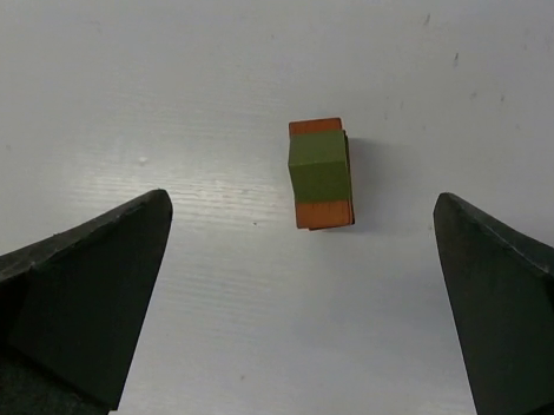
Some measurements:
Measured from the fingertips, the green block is 0.09m away.
